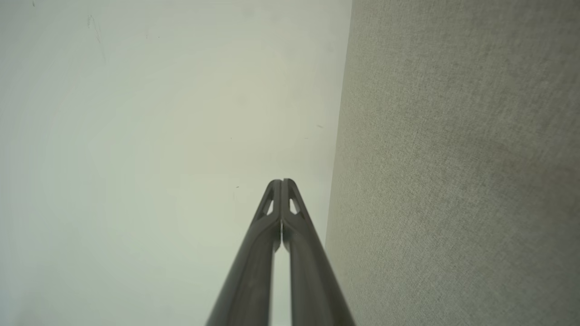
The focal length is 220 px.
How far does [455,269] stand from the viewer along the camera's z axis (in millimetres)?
156

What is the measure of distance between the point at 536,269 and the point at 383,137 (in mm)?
165

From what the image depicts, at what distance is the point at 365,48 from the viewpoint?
0.283m

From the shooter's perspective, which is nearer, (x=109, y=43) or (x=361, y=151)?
(x=361, y=151)

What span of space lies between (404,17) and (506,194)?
6.80 inches

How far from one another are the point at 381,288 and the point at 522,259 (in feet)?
0.540

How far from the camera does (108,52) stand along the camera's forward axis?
0.413m

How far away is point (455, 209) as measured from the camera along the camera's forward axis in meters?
0.153

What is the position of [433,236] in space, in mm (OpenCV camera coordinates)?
(114, 44, 174)

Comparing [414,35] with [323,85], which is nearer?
[414,35]

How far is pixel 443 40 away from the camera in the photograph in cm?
15.3

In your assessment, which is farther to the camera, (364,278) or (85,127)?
(85,127)

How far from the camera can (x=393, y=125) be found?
0.721 ft

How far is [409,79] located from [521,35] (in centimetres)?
9.0

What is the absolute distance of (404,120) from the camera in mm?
202

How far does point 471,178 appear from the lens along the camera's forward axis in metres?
0.140

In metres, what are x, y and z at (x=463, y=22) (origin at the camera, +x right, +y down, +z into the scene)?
(0.111, -0.102, 0.136)
